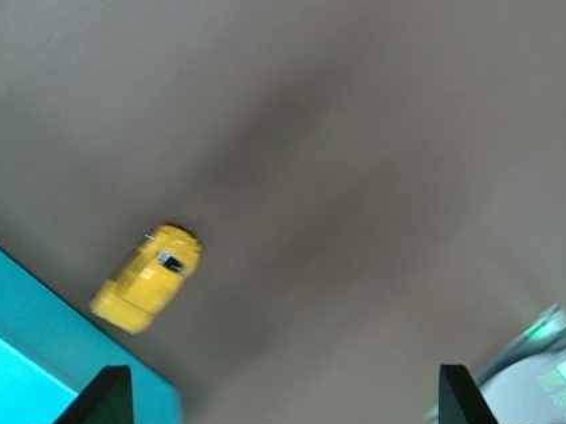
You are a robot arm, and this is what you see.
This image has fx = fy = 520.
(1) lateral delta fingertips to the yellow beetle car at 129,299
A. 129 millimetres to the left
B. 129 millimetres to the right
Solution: A.
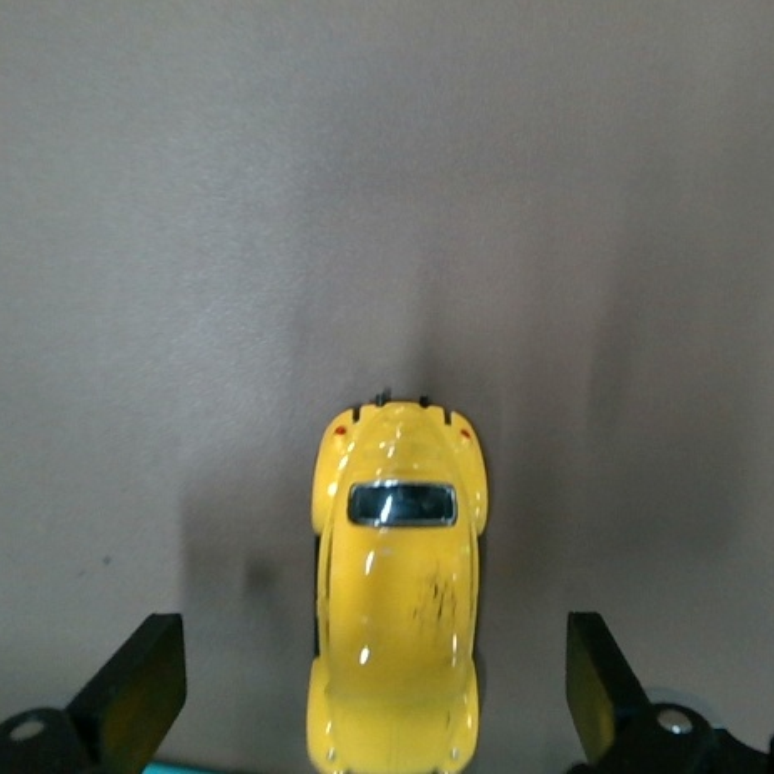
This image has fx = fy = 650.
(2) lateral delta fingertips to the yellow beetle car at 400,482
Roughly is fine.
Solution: 6 millimetres to the right
